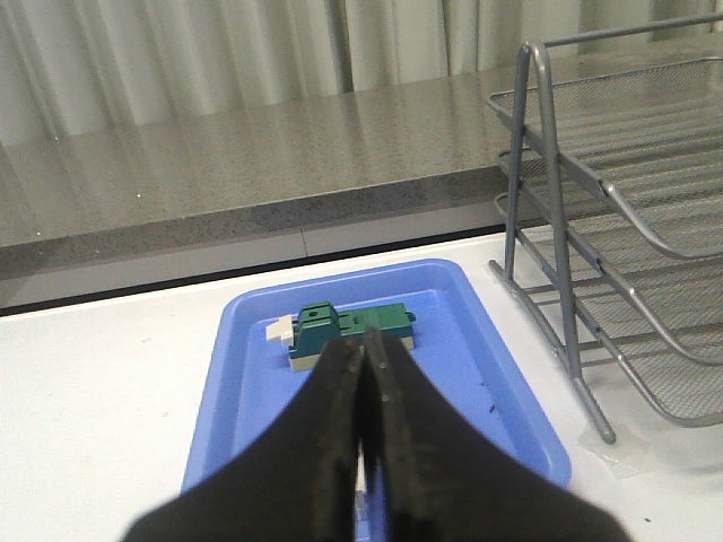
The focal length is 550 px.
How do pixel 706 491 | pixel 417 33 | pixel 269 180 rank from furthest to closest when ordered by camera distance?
pixel 417 33 > pixel 269 180 > pixel 706 491

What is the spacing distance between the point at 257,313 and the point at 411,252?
0.22 m

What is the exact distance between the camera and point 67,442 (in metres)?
0.49

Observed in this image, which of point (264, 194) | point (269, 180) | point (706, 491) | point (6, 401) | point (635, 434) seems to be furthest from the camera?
point (269, 180)

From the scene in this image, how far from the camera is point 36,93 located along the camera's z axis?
1.19 meters

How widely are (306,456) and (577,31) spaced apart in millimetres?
1285

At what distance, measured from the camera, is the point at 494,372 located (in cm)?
45.7

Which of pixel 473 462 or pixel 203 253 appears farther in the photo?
pixel 203 253

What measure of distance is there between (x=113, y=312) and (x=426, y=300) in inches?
15.23

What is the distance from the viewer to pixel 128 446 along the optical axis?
478 millimetres

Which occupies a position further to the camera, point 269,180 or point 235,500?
point 269,180

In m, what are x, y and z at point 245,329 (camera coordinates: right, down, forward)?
(-0.125, 0.090, 0.596)

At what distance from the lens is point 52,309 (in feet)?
2.35

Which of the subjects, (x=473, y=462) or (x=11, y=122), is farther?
(x=11, y=122)

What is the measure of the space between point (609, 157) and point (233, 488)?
1.600 feet

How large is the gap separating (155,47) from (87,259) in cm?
63.9

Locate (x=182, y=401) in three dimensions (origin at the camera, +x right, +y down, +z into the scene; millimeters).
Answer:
(-168, 145, 520)

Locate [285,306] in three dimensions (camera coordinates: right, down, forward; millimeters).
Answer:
(-86, 67, 614)

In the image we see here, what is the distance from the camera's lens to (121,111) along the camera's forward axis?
1.21 m

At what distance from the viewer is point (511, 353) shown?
0.46 meters

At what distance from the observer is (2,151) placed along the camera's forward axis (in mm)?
1167

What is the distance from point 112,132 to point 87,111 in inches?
3.26

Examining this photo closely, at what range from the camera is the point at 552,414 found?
17.20 inches
